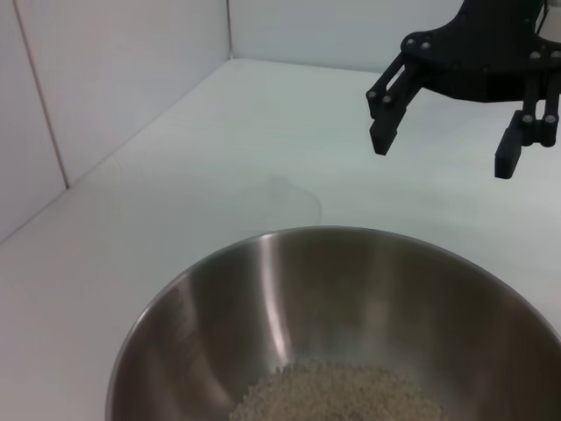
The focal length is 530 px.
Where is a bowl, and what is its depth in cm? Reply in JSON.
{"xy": [264, 290], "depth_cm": 34.4}
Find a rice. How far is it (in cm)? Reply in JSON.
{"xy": [342, 396], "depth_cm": 34.0}
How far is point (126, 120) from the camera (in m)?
0.614
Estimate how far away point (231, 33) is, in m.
0.814
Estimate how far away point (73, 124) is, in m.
0.533
